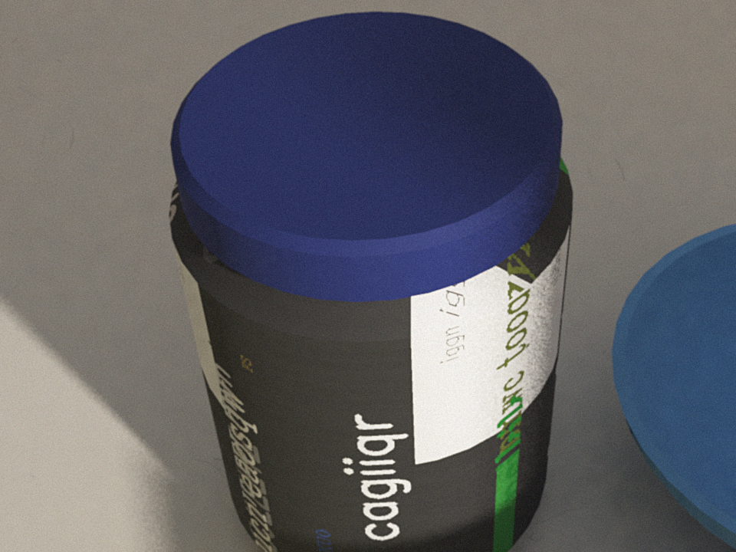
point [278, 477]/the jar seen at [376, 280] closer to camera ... the jar seen at [376, 280]
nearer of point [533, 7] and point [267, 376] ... point [267, 376]
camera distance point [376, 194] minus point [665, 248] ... -6.0 inches
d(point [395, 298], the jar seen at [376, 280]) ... 0.2 inches
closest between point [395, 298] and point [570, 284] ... point [395, 298]
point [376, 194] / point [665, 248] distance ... 7.0 inches
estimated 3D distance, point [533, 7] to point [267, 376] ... 10.9 inches
